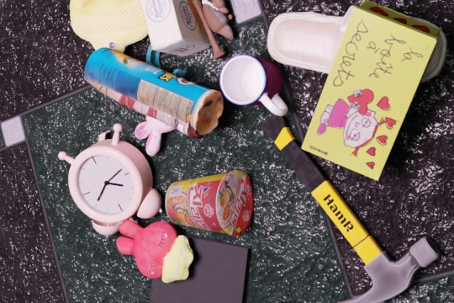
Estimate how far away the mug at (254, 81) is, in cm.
116.7
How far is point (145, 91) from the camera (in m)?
1.154
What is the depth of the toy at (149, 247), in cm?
122.0
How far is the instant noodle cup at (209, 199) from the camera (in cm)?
119.0
